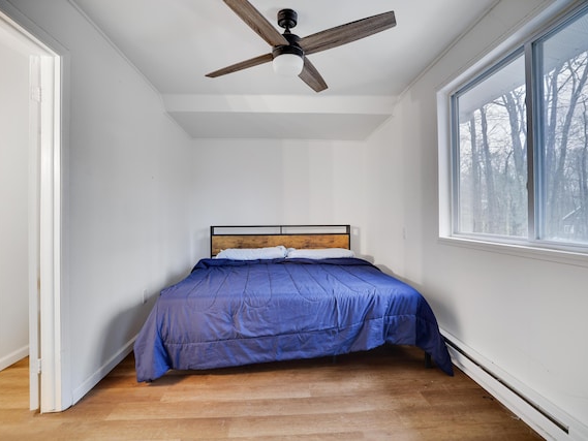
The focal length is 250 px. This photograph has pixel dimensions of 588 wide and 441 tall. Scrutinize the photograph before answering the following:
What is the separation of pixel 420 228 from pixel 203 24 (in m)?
2.36

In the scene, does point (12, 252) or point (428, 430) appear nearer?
point (428, 430)

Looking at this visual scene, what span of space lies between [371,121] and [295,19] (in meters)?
1.67

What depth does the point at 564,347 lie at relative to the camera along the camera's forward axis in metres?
1.23

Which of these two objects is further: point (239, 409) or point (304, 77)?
point (304, 77)

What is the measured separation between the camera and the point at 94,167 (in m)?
1.69

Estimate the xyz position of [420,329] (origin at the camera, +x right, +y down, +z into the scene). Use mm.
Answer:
(931, 810, 1878)

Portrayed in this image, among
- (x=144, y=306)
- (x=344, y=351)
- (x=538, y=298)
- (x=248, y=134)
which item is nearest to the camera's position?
(x=538, y=298)

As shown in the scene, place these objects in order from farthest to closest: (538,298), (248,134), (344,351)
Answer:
(248,134), (344,351), (538,298)

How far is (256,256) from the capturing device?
3085mm

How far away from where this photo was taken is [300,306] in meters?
1.79

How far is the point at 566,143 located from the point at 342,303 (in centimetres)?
153

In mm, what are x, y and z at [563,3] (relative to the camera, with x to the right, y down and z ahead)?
(1307, -1052, 1237)

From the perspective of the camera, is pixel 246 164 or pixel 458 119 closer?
pixel 458 119

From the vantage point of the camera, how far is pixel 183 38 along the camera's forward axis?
183cm

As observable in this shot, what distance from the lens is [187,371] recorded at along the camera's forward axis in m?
1.86

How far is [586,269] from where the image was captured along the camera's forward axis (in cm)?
113

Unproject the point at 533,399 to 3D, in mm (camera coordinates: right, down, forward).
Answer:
(1273, 950, 1355)

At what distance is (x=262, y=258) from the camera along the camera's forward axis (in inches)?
121

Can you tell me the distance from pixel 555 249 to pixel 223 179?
3329 millimetres

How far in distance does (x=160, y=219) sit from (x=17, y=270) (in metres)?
1.09

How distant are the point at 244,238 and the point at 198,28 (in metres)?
2.34

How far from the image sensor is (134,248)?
216 centimetres
